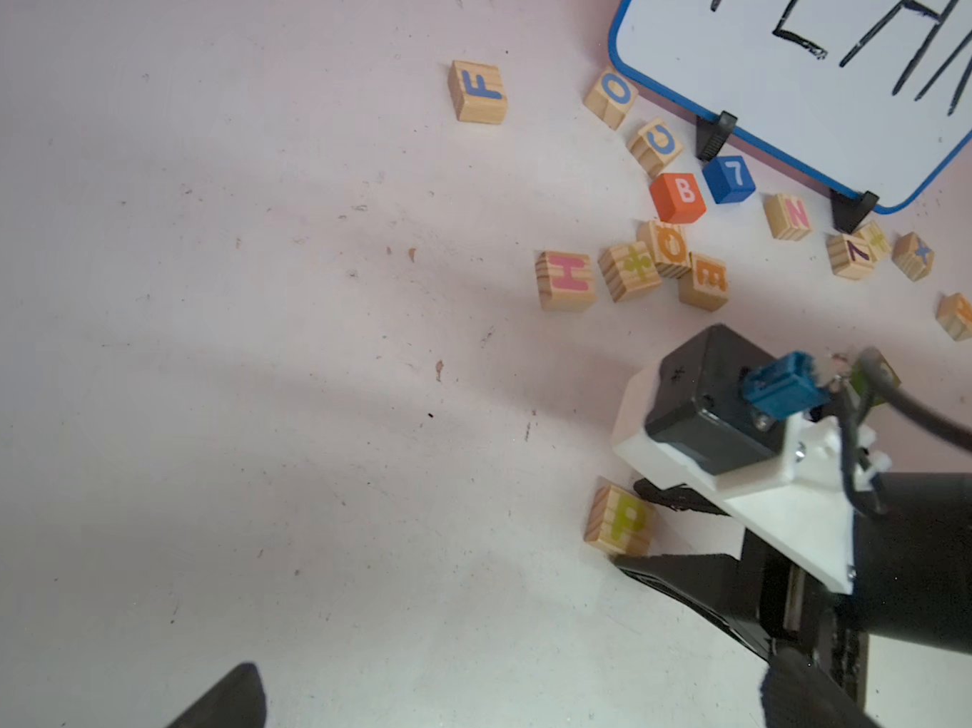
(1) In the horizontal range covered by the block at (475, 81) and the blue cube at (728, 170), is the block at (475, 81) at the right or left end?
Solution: left
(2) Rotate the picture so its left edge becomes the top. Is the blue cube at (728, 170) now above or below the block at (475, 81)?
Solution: below
